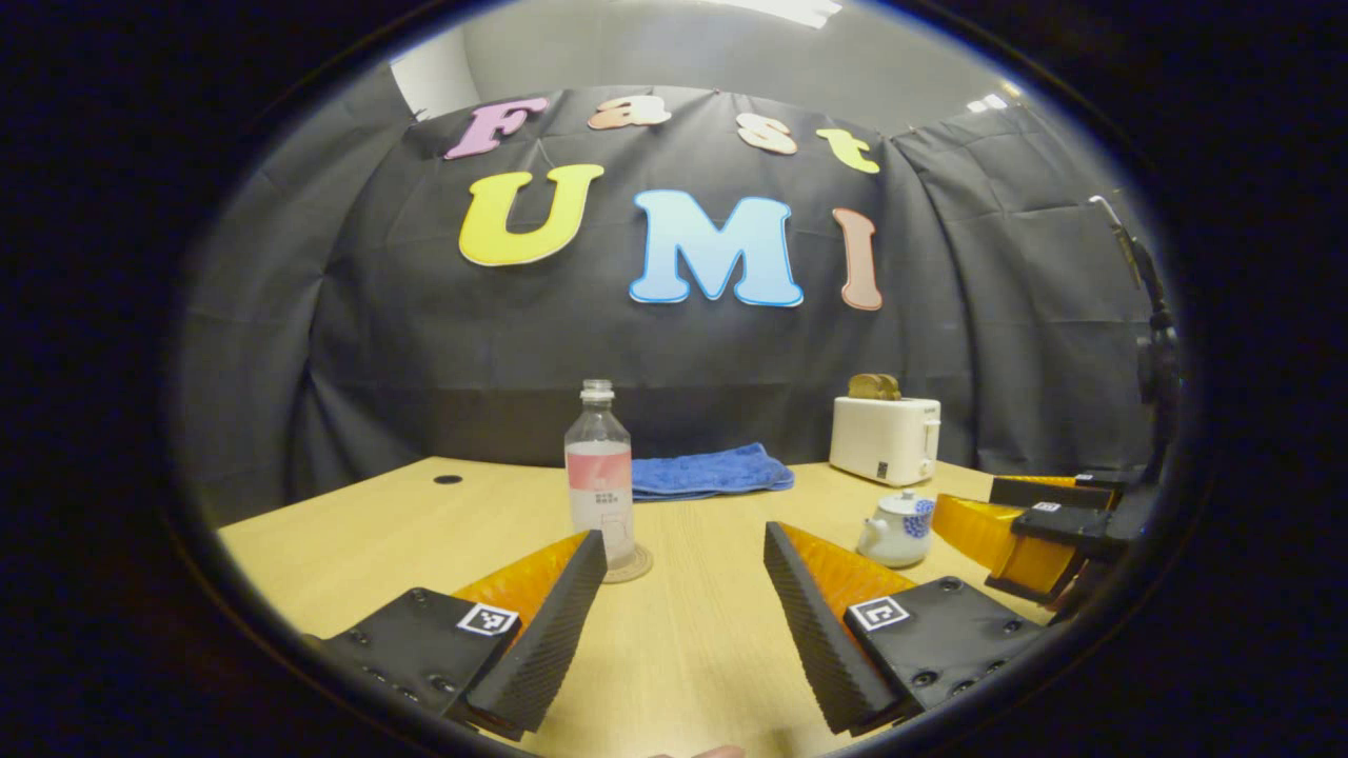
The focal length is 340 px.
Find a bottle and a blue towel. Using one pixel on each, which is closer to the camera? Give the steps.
Bottle: pixel (596, 435), depth ≈ 30.2 cm
Blue towel: pixel (686, 477), depth ≈ 56.4 cm
Comparison: 30.2 < 56.4
Closer: bottle
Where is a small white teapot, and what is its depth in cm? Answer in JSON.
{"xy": [896, 535], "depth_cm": 23.7}
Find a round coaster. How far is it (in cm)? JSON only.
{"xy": [634, 570], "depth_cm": 29.5}
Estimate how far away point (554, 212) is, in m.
0.651
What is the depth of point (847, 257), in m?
0.700
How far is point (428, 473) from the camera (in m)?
0.551
